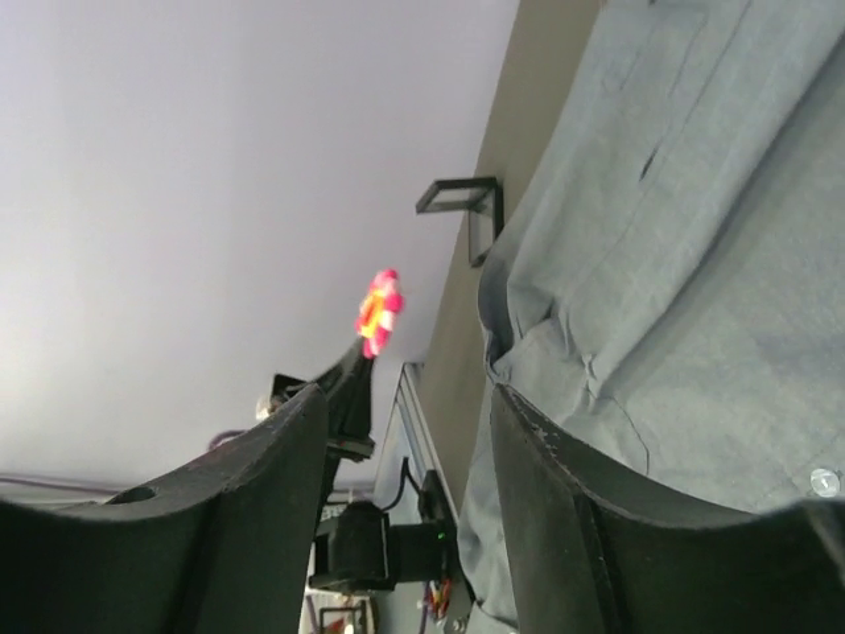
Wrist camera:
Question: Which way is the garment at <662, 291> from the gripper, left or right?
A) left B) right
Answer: B

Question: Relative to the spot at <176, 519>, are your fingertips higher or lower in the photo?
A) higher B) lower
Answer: A

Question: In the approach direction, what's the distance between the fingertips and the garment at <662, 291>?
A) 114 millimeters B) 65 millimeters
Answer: A

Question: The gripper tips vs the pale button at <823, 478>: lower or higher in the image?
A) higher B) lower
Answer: A

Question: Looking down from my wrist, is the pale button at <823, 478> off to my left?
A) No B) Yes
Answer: A

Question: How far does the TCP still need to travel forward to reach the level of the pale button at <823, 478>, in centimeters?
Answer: 0.5 centimeters

